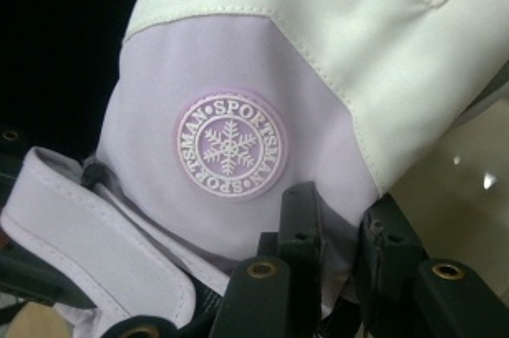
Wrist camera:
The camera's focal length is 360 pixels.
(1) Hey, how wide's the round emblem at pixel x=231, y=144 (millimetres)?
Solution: 28mm
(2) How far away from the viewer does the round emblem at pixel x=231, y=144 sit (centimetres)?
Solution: 9.4cm
